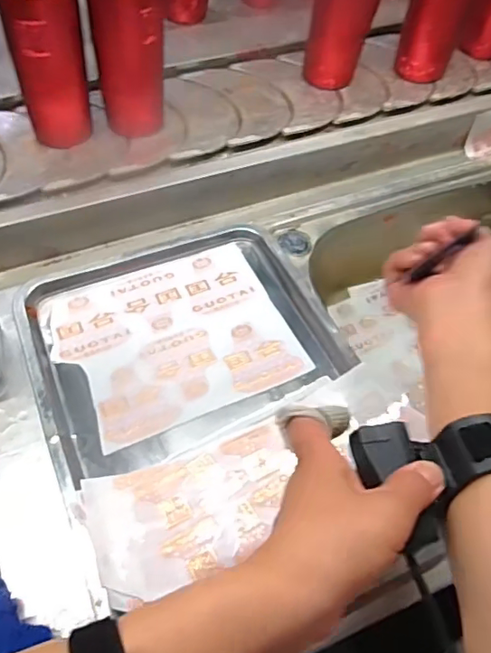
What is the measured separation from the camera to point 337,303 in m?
0.706

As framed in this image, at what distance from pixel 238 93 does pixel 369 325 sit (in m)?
0.369

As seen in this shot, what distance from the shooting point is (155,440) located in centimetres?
46.2

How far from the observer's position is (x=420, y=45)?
2.522ft

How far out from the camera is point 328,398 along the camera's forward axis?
0.490m

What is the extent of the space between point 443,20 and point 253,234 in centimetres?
43.1

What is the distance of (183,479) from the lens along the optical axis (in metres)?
0.438

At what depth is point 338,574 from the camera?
24.1 centimetres

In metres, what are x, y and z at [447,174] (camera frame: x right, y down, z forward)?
(0.259, -0.196, 0.711)

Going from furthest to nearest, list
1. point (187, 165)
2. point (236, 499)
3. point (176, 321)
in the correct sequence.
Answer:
point (187, 165), point (176, 321), point (236, 499)

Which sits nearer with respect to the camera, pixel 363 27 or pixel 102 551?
pixel 102 551

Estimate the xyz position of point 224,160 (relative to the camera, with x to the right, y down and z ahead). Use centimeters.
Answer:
(-2.7, -20.4, 65.6)

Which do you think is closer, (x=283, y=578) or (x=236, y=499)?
(x=283, y=578)

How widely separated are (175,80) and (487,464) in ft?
2.191

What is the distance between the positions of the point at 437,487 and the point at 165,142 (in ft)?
1.736

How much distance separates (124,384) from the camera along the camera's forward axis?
492mm

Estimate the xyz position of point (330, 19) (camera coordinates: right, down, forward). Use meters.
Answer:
(0.107, -0.391, 0.691)

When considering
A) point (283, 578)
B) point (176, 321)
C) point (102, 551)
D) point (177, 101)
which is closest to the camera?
point (283, 578)

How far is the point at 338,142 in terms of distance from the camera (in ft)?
2.313

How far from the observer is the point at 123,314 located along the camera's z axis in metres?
0.535

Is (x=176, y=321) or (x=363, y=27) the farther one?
(x=363, y=27)

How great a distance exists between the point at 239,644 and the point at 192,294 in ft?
1.238

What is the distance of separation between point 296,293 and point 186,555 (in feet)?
0.928
